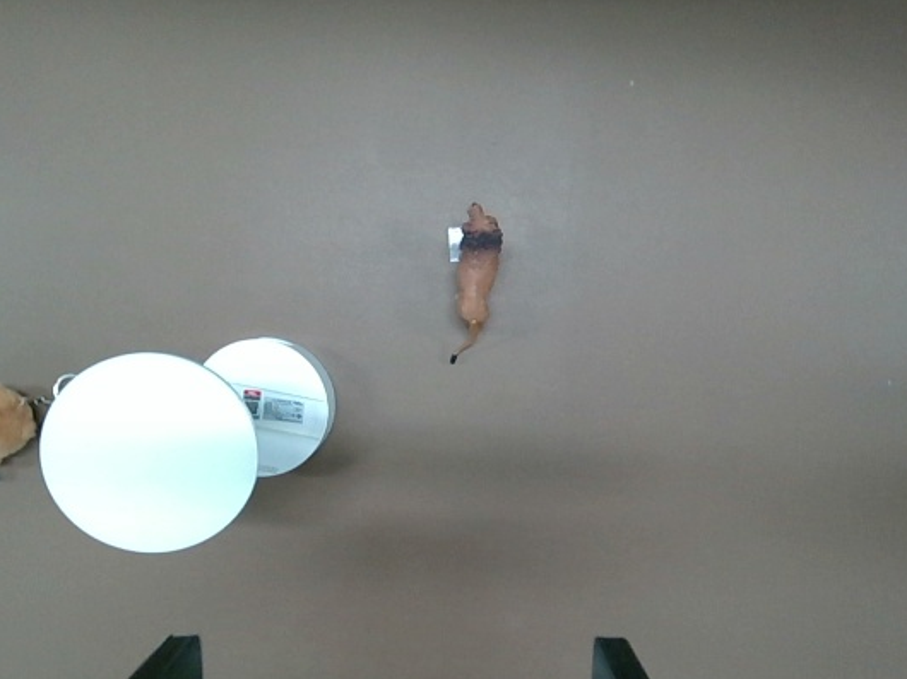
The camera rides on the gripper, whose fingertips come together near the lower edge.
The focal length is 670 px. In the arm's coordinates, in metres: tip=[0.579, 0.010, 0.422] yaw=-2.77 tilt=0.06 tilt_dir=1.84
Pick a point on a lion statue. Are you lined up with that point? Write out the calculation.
Lion statue: at (480, 281)
Where the gripper would land: (433, 400)
Error right in the image ≈ 0.040 m
Error up in the image ≈ 0.102 m
Image right, in the arm's axes = (cos(yaw), sin(yaw)) = (cos(-2.77), sin(-2.77)) = (-0.932, -0.363)
Image up, in the arm's axes = (-sin(yaw), cos(yaw)) = (0.363, -0.932)
Move = error right × image right + error up × image up = 0.040 × (-0.932, -0.363) + 0.102 × (0.363, -0.932) = (0.000, -0.110) m
Target = tip + move = (0.579, 0.010) + (0.000, -0.110) = (0.579, -0.100) m
Distance to move = √(0.000² + (-0.110)²) = 0.110 m
Lined up (within 0.02 m)? 0.110 ≥ 0.02, so no
